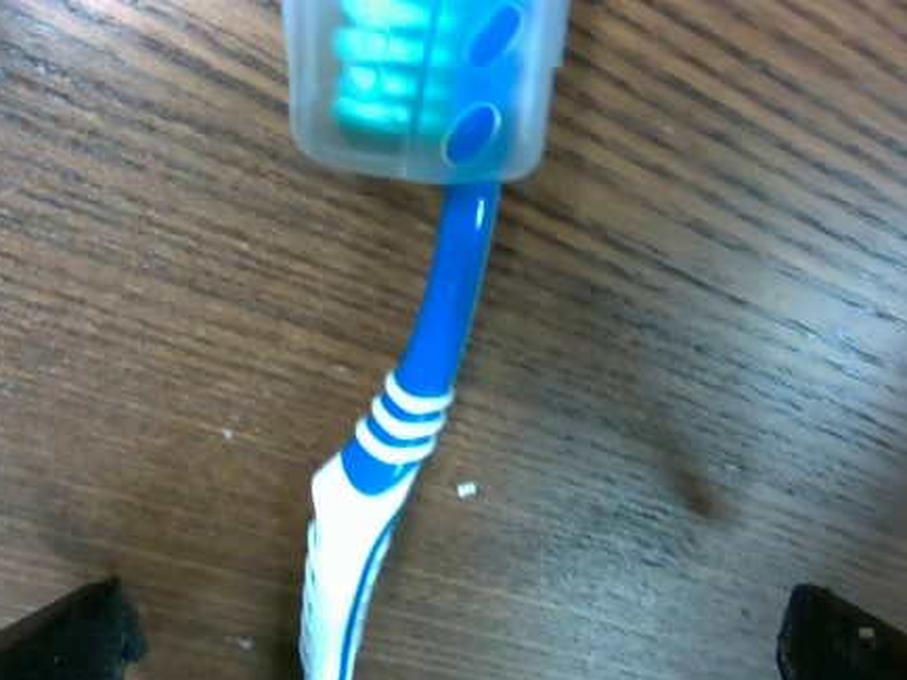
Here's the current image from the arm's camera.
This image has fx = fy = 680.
Determine how far the end effector tips are from the blue toothbrush. Give it in centimeters. Number only. Answer: 7.0
